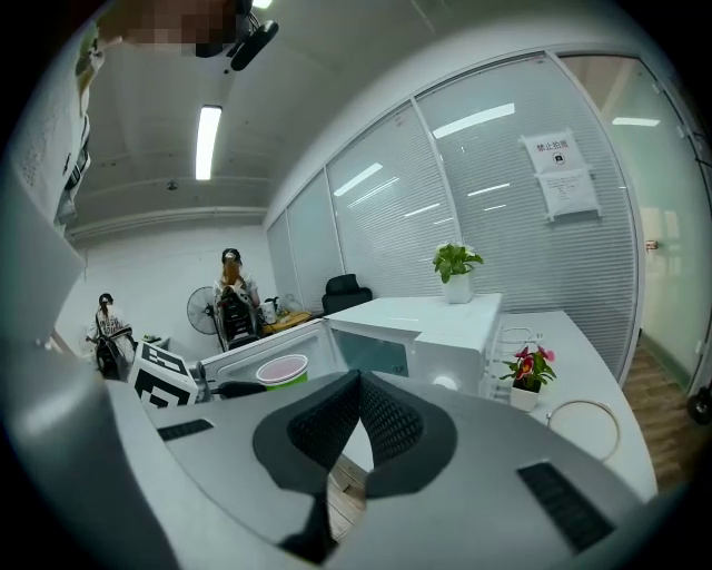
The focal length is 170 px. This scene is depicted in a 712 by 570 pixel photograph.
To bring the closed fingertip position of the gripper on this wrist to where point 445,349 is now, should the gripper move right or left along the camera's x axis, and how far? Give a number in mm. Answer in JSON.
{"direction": "right", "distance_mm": 125}

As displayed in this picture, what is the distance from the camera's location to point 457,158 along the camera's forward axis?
2.700ft

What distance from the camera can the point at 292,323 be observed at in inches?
74.95

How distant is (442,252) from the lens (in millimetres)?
357

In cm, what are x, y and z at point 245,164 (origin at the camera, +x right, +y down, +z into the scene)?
(-224.8, -241.6, 254.9)

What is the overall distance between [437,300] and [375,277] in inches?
41.08

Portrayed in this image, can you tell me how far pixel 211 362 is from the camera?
0.276 metres

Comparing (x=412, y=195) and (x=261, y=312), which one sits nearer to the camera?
(x=412, y=195)

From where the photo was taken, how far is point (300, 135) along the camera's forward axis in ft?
6.264

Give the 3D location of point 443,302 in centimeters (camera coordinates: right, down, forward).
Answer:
(22.6, 4.6, 41.3)

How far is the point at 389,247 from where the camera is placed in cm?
132.1

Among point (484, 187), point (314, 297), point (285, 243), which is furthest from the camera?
point (285, 243)

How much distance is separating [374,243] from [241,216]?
134.45 inches

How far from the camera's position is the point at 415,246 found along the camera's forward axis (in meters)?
1.168

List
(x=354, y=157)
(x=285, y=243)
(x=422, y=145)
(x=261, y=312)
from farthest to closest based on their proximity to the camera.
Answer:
1. (x=285, y=243)
2. (x=261, y=312)
3. (x=354, y=157)
4. (x=422, y=145)

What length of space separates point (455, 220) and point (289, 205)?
2.379 m

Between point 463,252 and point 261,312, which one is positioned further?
point 261,312

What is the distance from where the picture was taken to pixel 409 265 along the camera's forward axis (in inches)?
48.30

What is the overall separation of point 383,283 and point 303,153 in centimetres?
213.9

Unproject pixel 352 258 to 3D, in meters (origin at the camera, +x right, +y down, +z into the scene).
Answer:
(-0.056, -0.259, 1.649)

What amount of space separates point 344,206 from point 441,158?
982 mm

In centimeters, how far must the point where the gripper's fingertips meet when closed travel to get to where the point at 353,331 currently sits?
31.7

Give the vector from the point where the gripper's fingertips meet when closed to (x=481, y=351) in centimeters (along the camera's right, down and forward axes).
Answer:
(15.7, 2.8, 6.3)

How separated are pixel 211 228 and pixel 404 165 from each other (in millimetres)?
3820

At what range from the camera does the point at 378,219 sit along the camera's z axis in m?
1.347

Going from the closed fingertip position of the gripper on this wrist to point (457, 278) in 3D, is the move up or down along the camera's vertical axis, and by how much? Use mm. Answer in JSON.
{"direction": "up", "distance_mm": 66}
